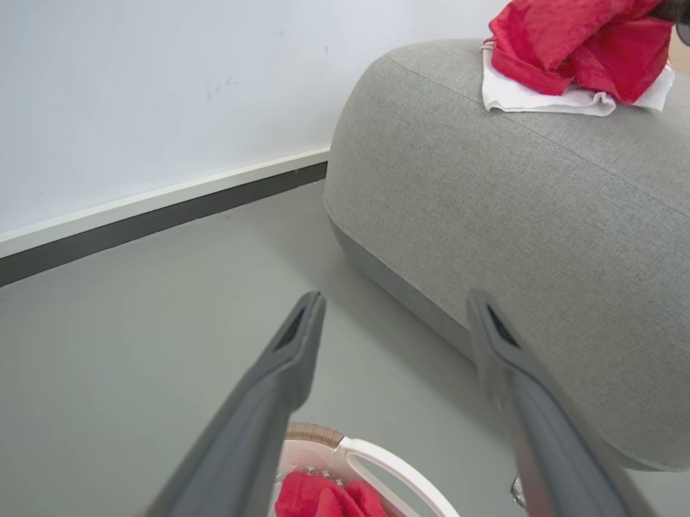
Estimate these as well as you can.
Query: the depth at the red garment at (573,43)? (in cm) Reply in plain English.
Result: The red garment at (573,43) appears at a camera distance of 29.1cm.
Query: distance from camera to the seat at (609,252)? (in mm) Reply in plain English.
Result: The seat at (609,252) lies at roughly 272mm from the camera.
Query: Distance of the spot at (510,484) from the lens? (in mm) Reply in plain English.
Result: The distance between the lens and the spot at (510,484) is 378mm.
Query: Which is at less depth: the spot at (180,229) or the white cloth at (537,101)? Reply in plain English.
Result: The nearer to the camera, of the spot at (180,229) and the white cloth at (537,101), is the white cloth at (537,101).
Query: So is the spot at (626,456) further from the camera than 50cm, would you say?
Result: no
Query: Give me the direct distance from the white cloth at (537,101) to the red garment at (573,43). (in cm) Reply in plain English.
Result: The distance from the white cloth at (537,101) to the red garment at (573,43) is 5.4cm.
